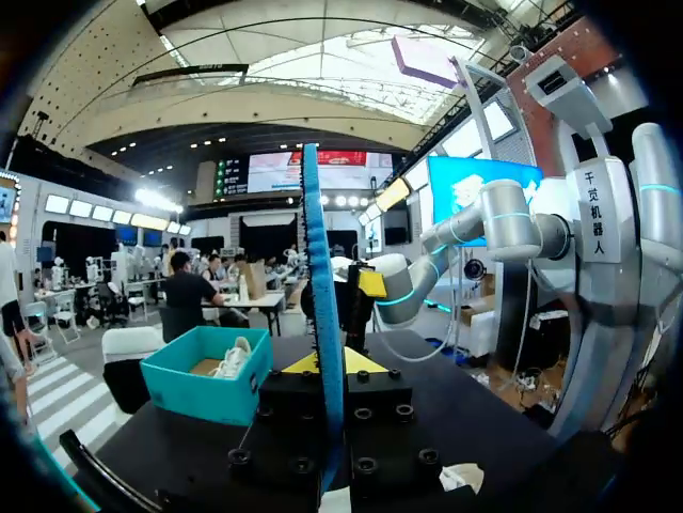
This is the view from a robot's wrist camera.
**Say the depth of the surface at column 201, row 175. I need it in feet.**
Roughly 19.6 ft.

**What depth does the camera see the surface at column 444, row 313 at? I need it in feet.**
Roughly 12.7 ft.

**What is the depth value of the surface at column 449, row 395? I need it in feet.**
Roughly 1.6 ft.

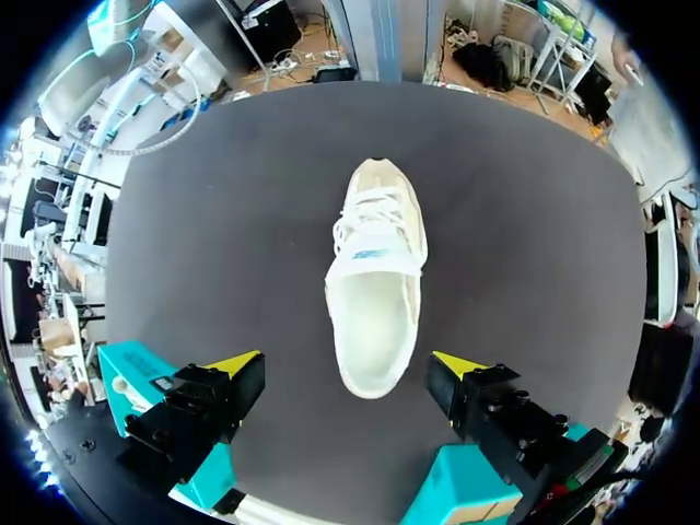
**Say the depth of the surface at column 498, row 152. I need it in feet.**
Roughly 1.0 ft.

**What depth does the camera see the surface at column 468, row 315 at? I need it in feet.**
Roughly 0.9 ft.

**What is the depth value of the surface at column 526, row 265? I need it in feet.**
Roughly 0.9 ft.

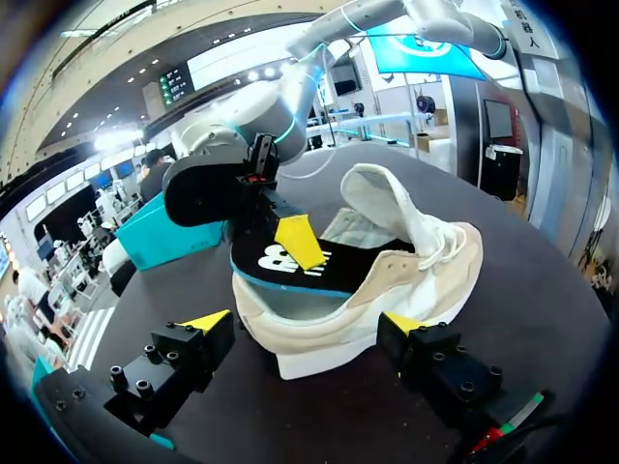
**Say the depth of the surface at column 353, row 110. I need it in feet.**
Roughly 15.9 ft.

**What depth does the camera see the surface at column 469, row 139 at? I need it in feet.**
Roughly 4.2 ft.

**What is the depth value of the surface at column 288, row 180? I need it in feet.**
Roughly 2.3 ft.

